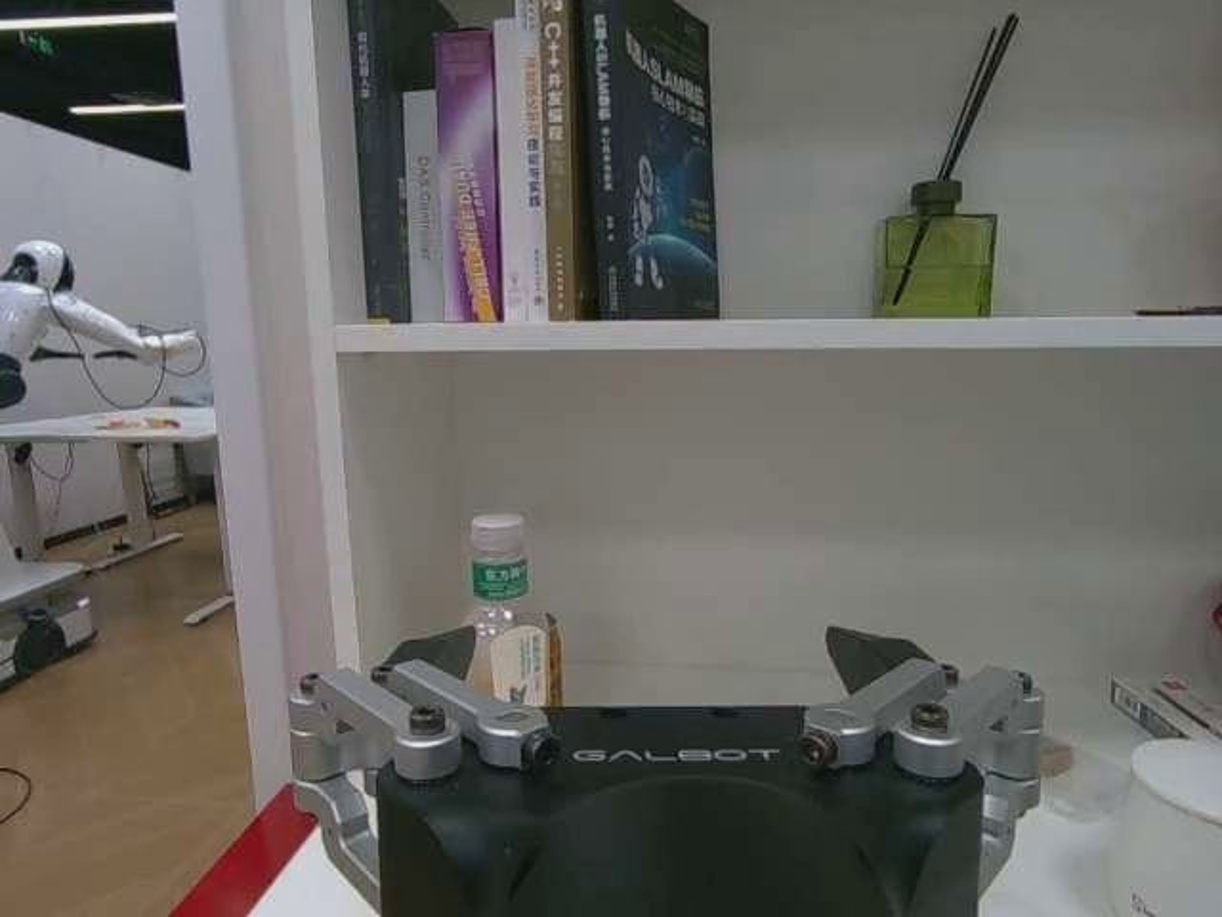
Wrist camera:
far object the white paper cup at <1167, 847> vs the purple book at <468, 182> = The purple book
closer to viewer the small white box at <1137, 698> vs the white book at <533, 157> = The white book
